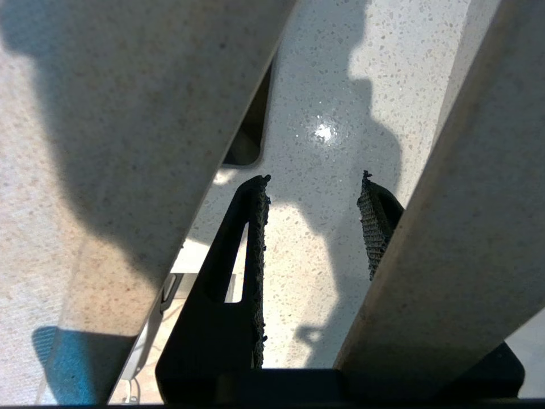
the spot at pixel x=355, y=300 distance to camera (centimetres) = 38.3
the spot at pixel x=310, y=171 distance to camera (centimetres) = 33.0
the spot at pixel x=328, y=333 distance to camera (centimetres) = 39.1
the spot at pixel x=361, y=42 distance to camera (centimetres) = 30.3
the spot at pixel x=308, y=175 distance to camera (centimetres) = 33.1
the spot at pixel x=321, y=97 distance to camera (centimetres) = 31.1
